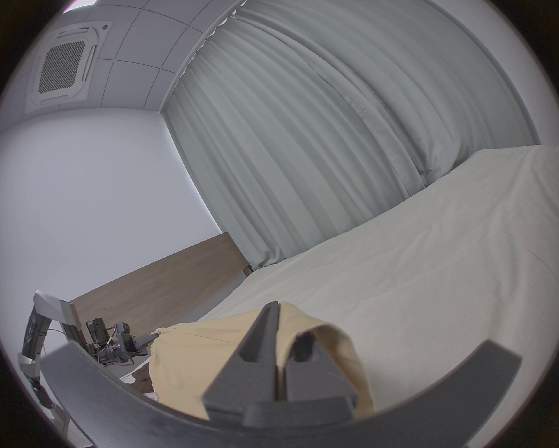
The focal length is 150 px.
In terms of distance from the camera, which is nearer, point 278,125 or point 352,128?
point 352,128

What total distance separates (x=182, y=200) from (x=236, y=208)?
22.06 inches

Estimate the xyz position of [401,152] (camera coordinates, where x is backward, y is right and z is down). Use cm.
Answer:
(-64.2, 67.6, -39.8)

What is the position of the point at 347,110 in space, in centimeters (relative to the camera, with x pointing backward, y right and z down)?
(-73.3, 41.5, -68.9)

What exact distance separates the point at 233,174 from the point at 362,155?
996 millimetres

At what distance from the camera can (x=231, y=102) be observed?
3.519 feet

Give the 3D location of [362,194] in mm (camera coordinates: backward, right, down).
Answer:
(-857, 515, -187)

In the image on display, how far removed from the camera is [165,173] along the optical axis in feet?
4.129

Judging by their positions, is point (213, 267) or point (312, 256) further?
point (213, 267)

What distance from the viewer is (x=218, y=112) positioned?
1102 millimetres

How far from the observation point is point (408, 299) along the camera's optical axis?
0.212 metres

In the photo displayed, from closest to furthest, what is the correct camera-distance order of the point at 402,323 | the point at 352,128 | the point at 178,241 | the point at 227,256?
1. the point at 402,323
2. the point at 352,128
3. the point at 178,241
4. the point at 227,256

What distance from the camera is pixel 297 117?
0.863 metres

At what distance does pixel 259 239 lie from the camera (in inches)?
50.65

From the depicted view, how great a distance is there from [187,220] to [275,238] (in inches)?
32.28

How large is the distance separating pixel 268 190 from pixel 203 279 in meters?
0.846

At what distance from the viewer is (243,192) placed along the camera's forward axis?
4.112 ft

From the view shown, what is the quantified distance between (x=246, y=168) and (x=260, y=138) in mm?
259

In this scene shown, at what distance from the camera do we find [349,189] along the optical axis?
0.863 metres

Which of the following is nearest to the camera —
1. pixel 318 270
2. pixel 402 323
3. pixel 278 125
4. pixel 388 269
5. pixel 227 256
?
pixel 402 323

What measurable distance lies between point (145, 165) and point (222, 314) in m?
1.519

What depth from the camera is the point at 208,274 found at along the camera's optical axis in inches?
42.99

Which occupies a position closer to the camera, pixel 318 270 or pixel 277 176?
pixel 318 270
